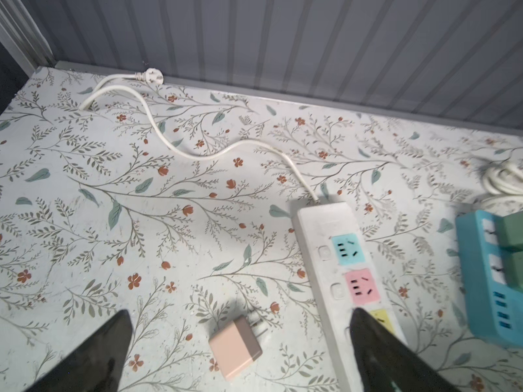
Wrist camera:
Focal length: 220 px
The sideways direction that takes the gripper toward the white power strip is right.
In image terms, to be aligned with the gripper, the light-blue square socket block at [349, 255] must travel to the left.
